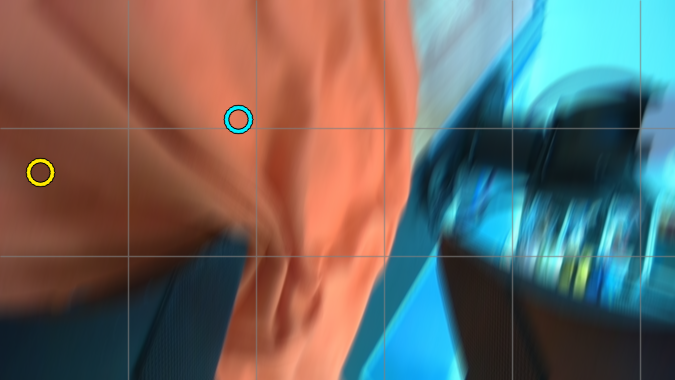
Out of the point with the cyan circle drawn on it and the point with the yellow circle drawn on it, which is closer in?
the point with the yellow circle drawn on it

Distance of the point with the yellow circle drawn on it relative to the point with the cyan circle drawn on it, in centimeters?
approx. 6.5 cm

